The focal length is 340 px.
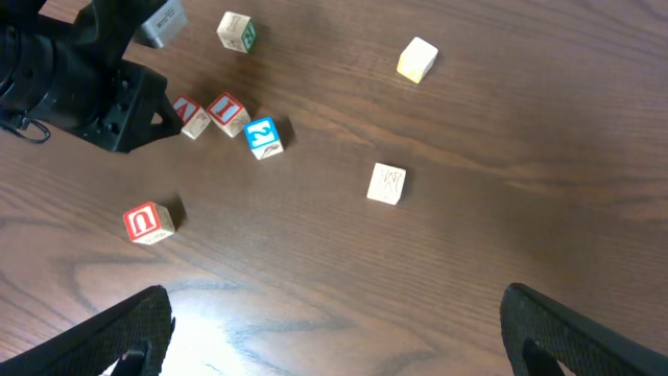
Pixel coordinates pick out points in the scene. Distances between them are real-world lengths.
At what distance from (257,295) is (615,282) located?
13.56 inches

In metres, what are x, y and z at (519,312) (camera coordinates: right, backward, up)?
(0.046, -0.083, -0.031)

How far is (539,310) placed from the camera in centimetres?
7.5

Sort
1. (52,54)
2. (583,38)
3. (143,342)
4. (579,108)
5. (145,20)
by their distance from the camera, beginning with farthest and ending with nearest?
(583,38), (579,108), (145,20), (52,54), (143,342)

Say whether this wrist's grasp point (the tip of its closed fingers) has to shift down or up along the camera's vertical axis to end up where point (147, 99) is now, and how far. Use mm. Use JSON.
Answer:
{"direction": "up", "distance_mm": 99}

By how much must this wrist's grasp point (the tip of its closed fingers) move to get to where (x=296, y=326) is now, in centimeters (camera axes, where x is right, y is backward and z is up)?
(-3.2, -22.5, -9.8)

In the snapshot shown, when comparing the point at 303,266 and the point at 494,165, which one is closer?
the point at 303,266

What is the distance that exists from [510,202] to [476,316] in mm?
120

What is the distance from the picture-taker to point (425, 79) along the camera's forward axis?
1.269 ft

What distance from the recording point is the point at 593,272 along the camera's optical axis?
32.5 cm

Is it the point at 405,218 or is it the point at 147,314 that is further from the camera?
the point at 405,218

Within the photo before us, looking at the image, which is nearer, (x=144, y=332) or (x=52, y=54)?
(x=144, y=332)

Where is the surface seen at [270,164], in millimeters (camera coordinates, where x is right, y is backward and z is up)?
(-64, -365, 23)

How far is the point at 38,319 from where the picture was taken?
1.081ft

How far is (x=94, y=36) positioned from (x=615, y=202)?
1.558 ft

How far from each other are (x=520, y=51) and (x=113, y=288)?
1.684 feet

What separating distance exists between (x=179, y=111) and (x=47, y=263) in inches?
8.10

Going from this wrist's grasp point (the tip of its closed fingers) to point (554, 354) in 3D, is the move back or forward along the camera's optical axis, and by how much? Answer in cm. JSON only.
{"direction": "back", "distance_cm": 2.5}

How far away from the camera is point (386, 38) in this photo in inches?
15.89

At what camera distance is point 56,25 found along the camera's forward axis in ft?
0.695

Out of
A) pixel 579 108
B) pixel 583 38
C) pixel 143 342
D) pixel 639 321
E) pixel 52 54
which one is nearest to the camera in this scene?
pixel 143 342

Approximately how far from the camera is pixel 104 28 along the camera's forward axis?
0.220 m

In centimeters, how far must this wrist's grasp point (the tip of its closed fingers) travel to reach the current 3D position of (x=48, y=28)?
24.5

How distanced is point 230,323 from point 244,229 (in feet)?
0.297

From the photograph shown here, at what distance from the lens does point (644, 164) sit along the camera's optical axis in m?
0.352

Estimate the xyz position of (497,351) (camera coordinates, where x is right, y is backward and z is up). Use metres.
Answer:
(0.153, -0.308, -0.152)

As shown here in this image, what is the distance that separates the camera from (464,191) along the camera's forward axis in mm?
350
